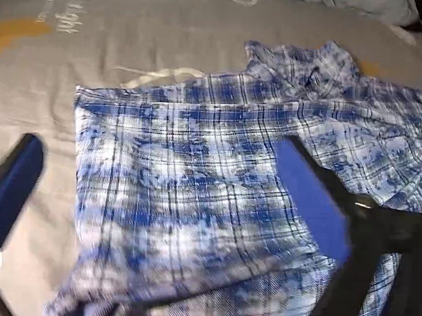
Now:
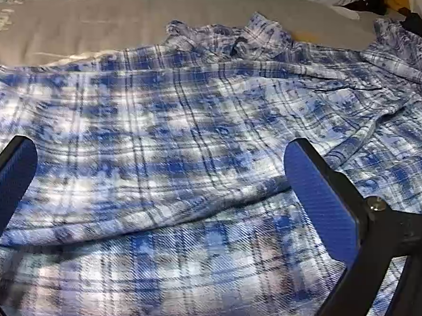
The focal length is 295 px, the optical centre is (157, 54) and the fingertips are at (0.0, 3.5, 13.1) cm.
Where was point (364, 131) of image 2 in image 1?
[411, 186]
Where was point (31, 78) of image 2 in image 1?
[120, 107]
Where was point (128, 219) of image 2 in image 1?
[232, 272]
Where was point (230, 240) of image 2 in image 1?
[303, 286]
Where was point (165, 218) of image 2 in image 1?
[261, 271]
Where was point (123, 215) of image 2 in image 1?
[227, 267]
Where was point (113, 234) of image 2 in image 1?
[221, 286]
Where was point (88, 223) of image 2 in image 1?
[202, 277]
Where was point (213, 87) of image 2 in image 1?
[293, 127]
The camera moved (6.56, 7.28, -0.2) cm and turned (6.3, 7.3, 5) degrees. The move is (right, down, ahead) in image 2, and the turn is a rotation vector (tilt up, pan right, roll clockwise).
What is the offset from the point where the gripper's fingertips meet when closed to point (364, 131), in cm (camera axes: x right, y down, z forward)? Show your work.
Match in image 1: (411, 186)
Lens distortion: too large to triangulate
Estimated depth ≈ 23.8 cm
Right of the camera ≈ 21.0 cm
Down from the camera ≈ 7.9 cm
From the fingertips = (right, down, depth) - fingertips = (21.0, 7.9, 23.8) - (0.0, 3.5, 13.1) = (21.0, 4.4, 10.7) cm
Is that point where the fingertips would close? no
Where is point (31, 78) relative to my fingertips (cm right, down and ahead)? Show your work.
Match in image 1: (120, 107)
Lens distortion: noticeable, but triangulation still works here
Corrected for the turn = (120, 107) rotated by (-6.3, -7.3, -5) degrees = (86, 148)
Parallax in y = 148 - 78 = 70 px
Pixels from centre = 148 - 54 = 94 px
Depth = (focal length * move down - pixels from centre * move ahead) / parallax = (295 * 7.28 - 94 * (-0.2)) / 70 = (2147.6 - (-18.8)) / 70 = 2166.4 / 70 = 30.9 cm
Right of the camera ≈ -14.2 cm
Down from the camera ≈ 2.7 cm
From the fingertips = (right, down, depth) - fingertips = (-14.2, 2.7, 30.9) - (0.0, 3.5, 13.1) = (-14.2, -0.8, 17.8) cm
Is that point where the fingertips would close? no
